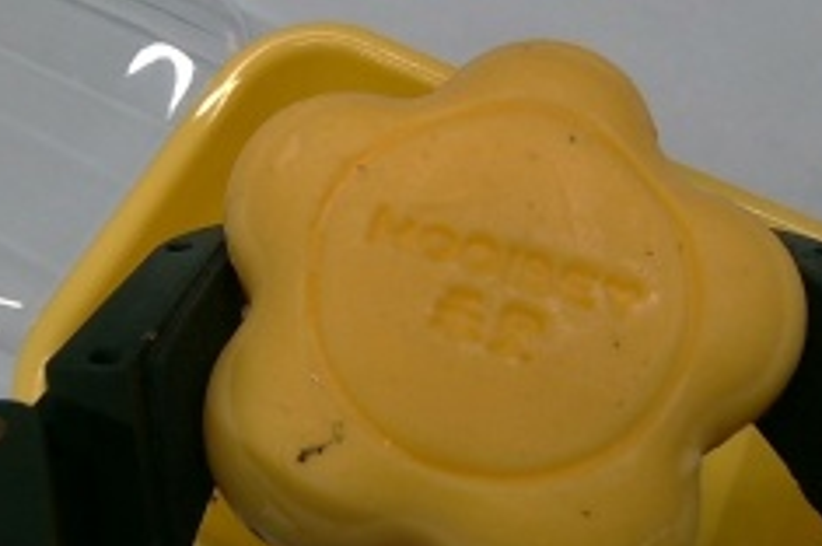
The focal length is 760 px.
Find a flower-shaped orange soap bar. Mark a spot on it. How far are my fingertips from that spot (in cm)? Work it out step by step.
Where the fingertips would meet: pixel (485, 292), depth ≈ 11.2 cm
Flower-shaped orange soap bar: pixel (522, 330), depth ≈ 6.4 cm
Ahead = object depth - fingertip depth = 6.4 - 11.2 = -4.8 cm
Right of the fingertips ≈ -0.1 cm
Down from the fingertips ≈ 0.0 cm
Total distance = √(ahead² + right² + down²) = √((-4.8)² + (-0.1)² + 0.0²) = 4.8 cm
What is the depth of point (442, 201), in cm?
6.6
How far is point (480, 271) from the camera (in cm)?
6.5
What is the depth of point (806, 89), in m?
0.172
